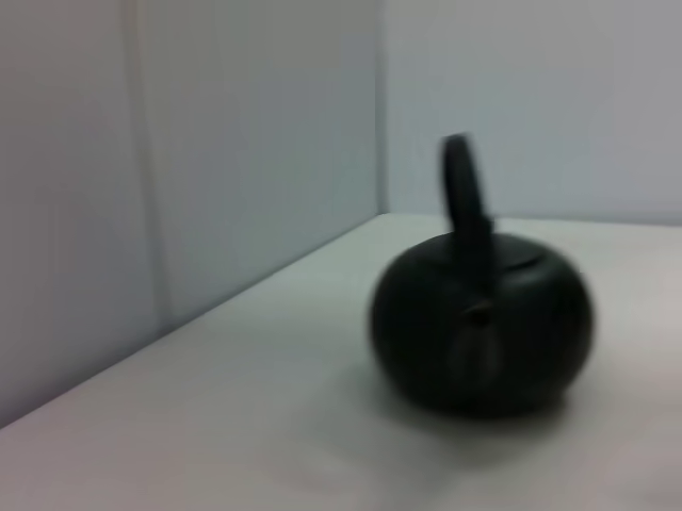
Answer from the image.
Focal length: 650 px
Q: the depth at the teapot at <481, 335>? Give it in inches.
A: About 11.9 inches.
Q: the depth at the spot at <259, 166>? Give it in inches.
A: About 24.0 inches.
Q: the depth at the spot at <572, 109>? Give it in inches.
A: About 28.5 inches.
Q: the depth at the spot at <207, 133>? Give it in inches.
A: About 21.4 inches.
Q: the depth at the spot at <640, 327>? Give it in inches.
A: About 18.7 inches.
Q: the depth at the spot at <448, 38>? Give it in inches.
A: About 29.9 inches.
